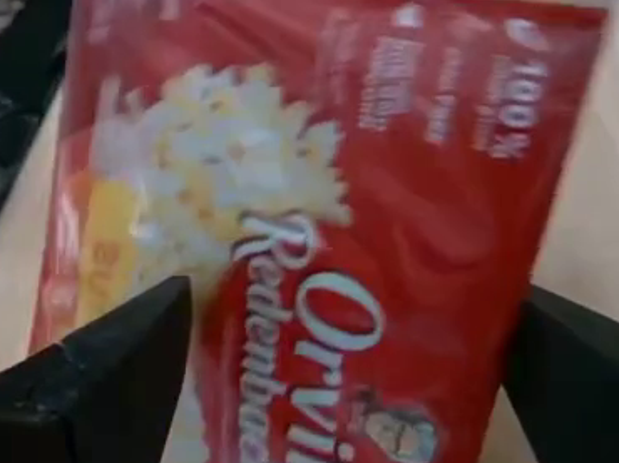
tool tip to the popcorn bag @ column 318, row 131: 3.5 cm
